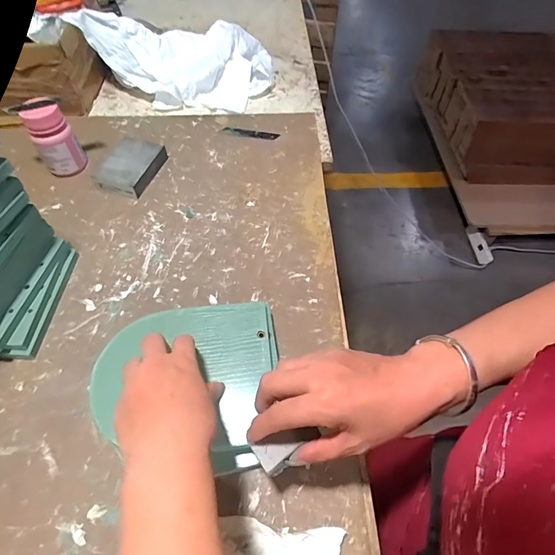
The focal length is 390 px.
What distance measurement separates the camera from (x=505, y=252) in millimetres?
1687

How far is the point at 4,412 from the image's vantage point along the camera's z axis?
39.9 cm

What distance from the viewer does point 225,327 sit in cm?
41.0

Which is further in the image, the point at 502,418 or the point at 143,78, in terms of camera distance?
the point at 143,78

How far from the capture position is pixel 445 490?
0.237 meters

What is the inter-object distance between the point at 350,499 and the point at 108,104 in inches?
30.98

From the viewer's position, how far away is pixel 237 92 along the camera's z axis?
2.534 ft

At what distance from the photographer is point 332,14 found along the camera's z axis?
137.8 cm

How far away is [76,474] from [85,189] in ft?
1.328

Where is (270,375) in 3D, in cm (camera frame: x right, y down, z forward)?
(-0.6, 7.8, 31.0)

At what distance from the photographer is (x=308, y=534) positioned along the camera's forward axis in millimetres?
333

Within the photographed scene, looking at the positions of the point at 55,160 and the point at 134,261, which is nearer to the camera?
the point at 134,261

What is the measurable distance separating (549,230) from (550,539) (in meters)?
1.827

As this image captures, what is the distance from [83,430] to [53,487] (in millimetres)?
52

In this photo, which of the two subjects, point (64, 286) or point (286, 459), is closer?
point (286, 459)

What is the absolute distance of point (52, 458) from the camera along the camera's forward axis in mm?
374

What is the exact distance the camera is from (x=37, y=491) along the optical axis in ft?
1.173

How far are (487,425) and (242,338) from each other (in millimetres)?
239

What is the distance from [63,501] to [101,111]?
26.54 inches

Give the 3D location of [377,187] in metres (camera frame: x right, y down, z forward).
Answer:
(0.487, -0.435, 1.882)

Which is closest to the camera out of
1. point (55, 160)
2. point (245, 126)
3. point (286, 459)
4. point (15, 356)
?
point (286, 459)

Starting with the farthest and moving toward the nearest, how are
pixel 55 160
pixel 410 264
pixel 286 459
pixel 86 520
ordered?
pixel 410 264 → pixel 55 160 → pixel 86 520 → pixel 286 459

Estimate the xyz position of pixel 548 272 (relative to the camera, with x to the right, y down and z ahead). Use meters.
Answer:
(1.139, -0.022, 1.631)
